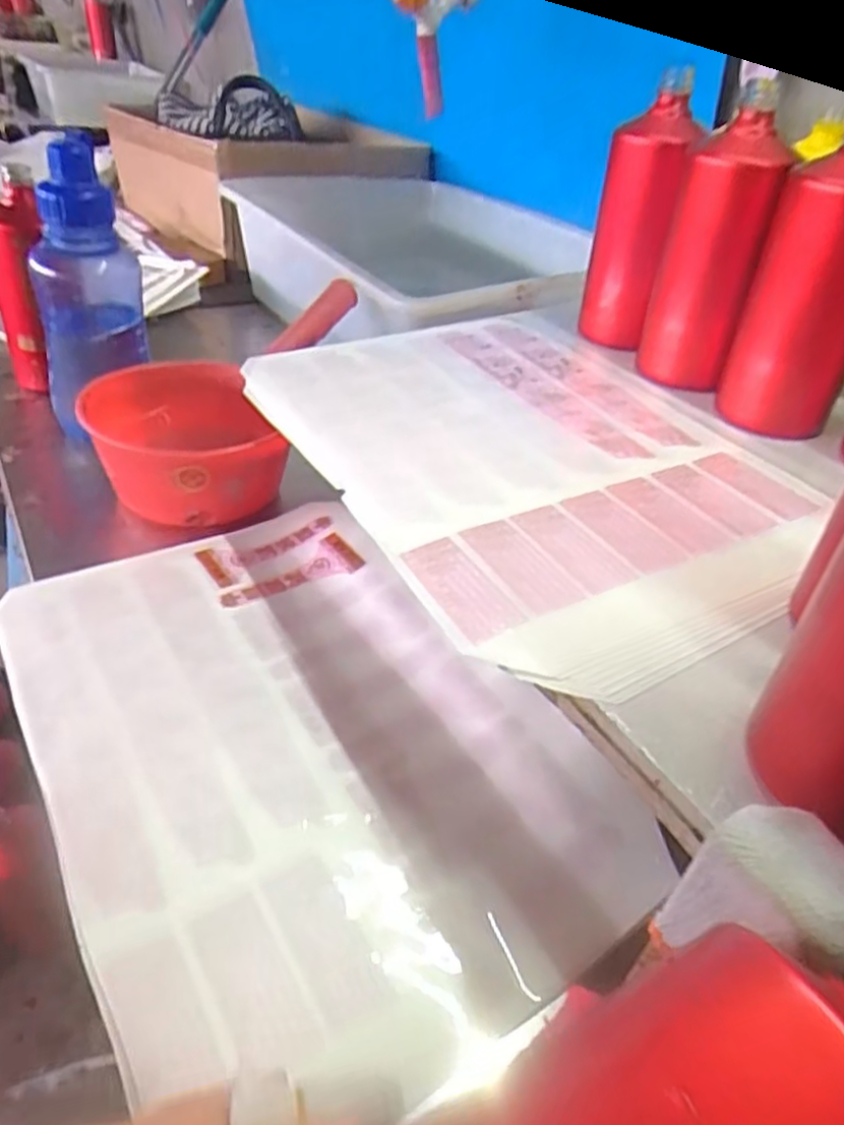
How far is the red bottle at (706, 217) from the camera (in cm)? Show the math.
Endpoints: (773, 83), (669, 388)
Real size ≈ 24.2 cm
Size in the image = √((773 - 669)² + (388 - 83)²) = 322 px
Focal length ≈ 710 px
Depth = focal length · real size / size in the image = 710 · 24.2 / 322 = 53.4 cm
